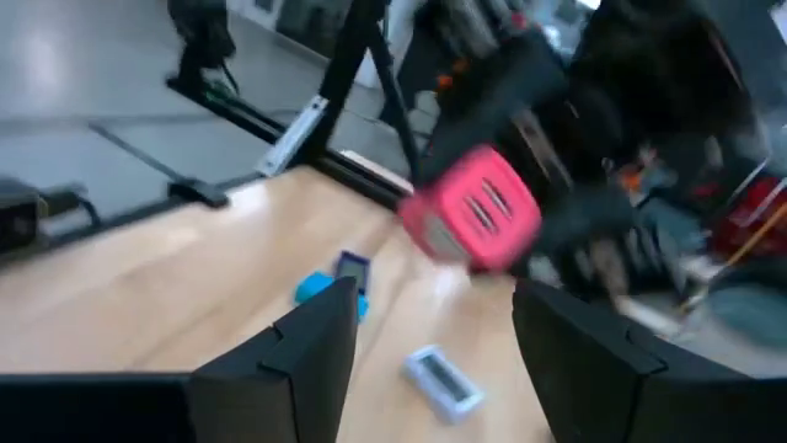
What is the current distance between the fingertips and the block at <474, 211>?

about 40 millimetres

